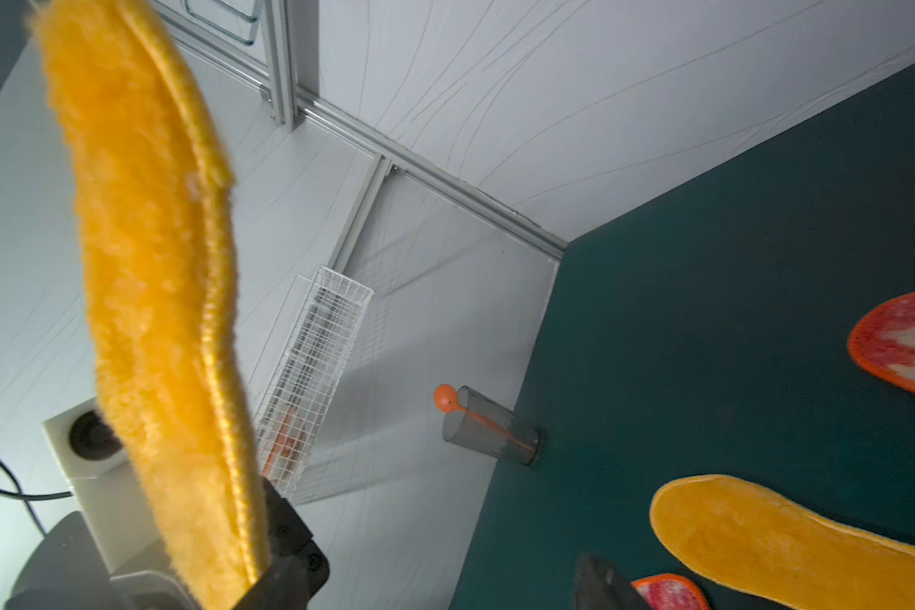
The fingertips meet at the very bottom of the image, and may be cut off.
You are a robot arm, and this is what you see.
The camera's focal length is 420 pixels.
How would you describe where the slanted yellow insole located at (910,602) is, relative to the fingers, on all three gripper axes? 26.3 cm right / 13.1 cm down / 8.6 cm forward
